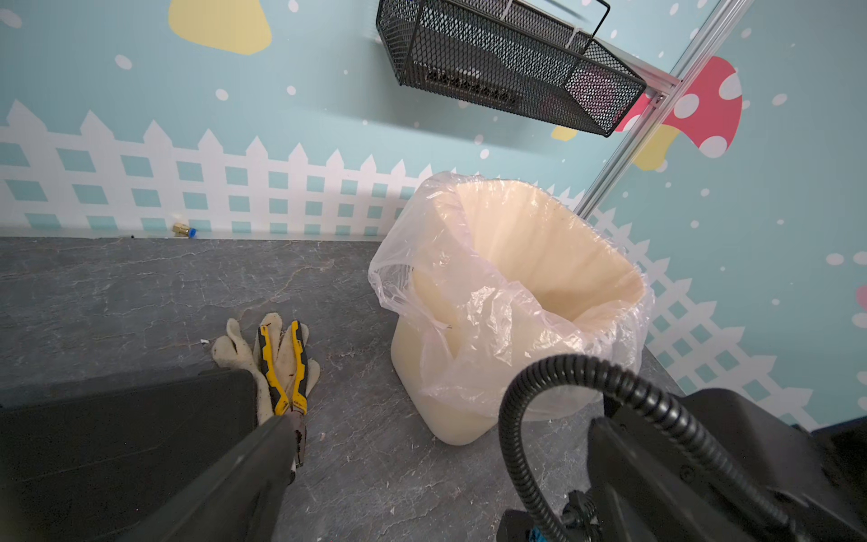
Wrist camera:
### Tapping the pliers @ (299, 358) on its right edge sends it which way, toward the centre or away from the centre of the image?
Away from the centre

### Which side of the frame should the arm head for if it wants to touch the pliers @ (299, 358): right or left?
Left

